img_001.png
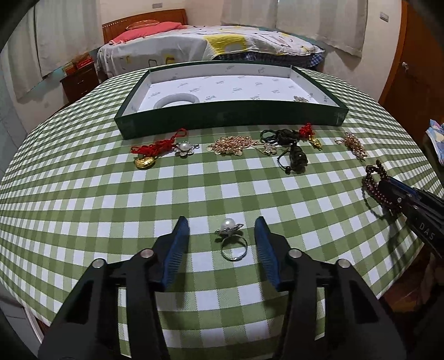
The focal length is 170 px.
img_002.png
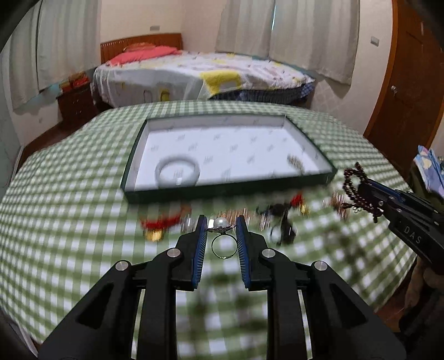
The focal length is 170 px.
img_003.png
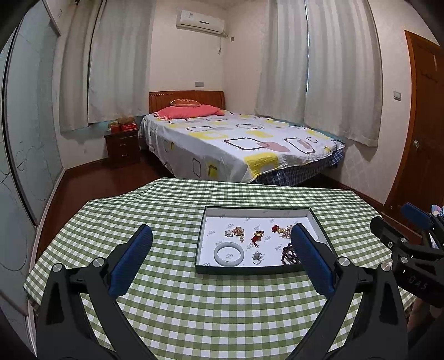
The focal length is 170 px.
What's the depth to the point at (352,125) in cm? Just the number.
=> 133.0
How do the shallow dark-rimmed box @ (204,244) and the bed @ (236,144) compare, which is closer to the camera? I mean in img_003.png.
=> shallow dark-rimmed box
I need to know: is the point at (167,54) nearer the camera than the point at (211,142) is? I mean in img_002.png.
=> No.
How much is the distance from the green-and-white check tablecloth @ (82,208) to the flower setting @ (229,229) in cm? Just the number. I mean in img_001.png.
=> 14.7
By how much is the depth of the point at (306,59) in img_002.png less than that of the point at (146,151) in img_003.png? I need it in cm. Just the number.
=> 113.4
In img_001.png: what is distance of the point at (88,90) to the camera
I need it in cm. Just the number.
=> 133.9
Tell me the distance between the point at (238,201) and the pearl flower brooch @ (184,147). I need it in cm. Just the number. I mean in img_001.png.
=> 7.9
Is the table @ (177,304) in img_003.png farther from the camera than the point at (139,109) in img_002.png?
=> No.
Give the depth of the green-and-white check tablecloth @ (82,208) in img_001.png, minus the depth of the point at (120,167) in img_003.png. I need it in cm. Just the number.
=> -185.1
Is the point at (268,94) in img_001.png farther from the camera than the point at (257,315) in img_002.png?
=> Yes.
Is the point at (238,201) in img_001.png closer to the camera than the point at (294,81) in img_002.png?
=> Yes.
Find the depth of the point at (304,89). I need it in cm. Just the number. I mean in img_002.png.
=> 127.3
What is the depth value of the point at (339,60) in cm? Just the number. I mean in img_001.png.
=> 105.8
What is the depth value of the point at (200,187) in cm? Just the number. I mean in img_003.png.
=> 68.7
